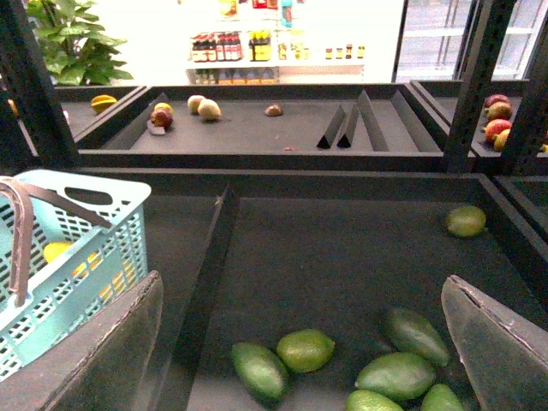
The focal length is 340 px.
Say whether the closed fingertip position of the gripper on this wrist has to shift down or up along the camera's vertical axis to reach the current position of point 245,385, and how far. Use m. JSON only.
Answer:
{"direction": "down", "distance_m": 0.221}

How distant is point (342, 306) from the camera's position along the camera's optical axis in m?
0.599

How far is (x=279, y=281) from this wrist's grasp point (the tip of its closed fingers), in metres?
0.568

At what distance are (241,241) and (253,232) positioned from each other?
0.129 feet

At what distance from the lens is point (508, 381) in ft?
0.249

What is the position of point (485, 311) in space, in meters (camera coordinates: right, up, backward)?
(0.051, -0.025, -0.082)

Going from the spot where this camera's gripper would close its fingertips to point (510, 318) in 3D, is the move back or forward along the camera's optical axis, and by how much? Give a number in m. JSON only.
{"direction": "back", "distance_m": 0.022}

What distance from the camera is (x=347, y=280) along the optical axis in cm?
65.2

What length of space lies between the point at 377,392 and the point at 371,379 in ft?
0.055

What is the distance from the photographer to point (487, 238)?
74.0cm

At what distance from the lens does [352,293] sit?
0.623 metres

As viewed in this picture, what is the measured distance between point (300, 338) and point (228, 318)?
5.80 inches

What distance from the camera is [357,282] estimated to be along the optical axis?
644 mm

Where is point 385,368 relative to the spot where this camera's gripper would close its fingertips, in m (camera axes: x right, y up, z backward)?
(0.138, -0.186, -0.343)

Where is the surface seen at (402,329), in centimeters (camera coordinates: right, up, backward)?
(19.0, -17.7, -50.3)

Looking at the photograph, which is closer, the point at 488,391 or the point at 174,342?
the point at 488,391

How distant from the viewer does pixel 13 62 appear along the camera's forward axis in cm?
79.0

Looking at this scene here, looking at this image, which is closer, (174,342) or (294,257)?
(174,342)

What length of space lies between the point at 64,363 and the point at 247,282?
0.603 m

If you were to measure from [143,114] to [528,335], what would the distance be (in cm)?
141.6

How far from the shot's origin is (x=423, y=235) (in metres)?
0.760

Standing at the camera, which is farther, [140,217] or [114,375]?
[140,217]

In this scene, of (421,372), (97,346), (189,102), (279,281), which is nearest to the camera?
(97,346)

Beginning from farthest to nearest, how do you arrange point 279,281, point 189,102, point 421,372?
1. point 189,102
2. point 279,281
3. point 421,372

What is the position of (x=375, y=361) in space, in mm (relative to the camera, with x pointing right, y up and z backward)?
(138, -208, -462)

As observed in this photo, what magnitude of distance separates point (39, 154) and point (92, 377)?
1017mm

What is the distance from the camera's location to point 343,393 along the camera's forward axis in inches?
18.24
